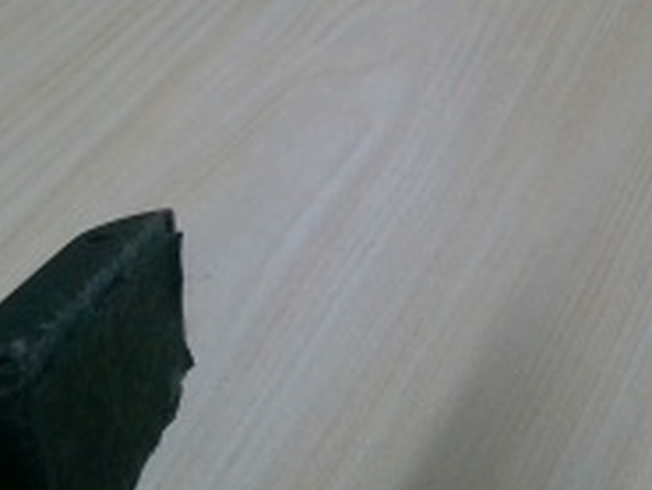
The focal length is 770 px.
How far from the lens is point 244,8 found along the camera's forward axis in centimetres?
23.7

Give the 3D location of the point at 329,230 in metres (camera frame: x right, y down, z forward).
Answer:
(0.001, -0.004, 0.197)

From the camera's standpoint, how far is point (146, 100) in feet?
0.728

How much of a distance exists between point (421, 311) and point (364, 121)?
0.195ft

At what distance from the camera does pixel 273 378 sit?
0.588 feet

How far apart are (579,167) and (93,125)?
0.440 ft

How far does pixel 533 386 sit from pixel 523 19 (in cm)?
11.7

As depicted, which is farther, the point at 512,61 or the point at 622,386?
the point at 512,61

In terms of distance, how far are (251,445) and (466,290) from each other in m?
0.062

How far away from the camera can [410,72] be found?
22.1cm

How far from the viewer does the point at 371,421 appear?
0.567ft

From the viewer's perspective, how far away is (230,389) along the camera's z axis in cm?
17.9

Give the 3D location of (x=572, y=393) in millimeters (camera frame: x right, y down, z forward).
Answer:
(57, 34, 172)

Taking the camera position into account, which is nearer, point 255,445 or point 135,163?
point 255,445

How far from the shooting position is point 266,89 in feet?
0.723

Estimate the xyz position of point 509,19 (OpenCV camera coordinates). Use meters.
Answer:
(0.057, -0.070, 0.229)

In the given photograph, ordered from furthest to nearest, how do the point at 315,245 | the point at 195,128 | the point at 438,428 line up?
the point at 195,128 > the point at 315,245 > the point at 438,428

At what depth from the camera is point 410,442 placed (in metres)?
0.170

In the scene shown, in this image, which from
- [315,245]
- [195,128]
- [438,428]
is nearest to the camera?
[438,428]

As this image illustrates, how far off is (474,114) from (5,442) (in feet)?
0.551

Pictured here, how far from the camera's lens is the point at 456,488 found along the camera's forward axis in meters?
0.164

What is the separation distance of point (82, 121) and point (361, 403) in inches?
4.41

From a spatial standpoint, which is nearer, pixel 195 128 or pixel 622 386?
pixel 622 386
